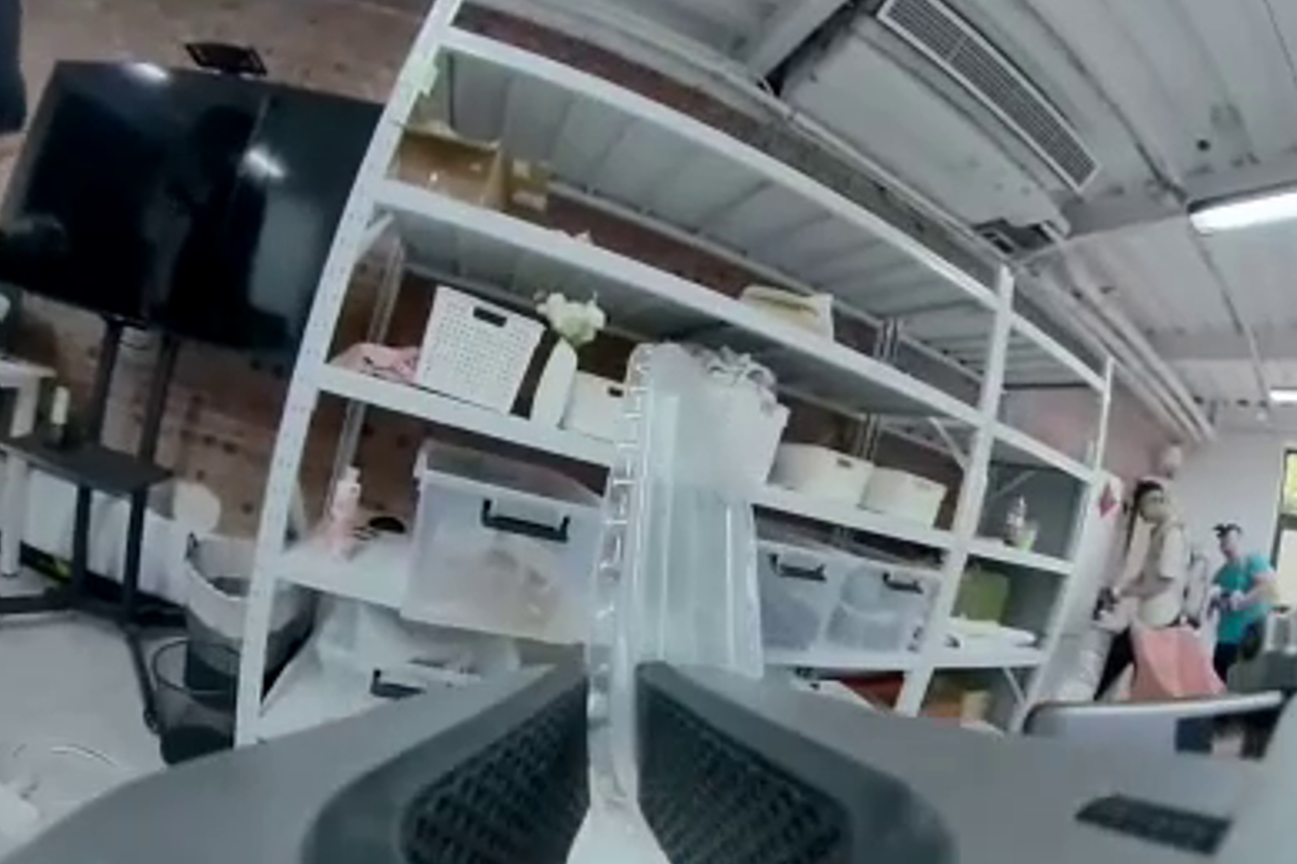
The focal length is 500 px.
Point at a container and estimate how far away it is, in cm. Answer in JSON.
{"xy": [478, 348], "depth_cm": 106.5}
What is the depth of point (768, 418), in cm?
126.7
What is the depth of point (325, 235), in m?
1.11
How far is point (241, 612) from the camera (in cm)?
106.0
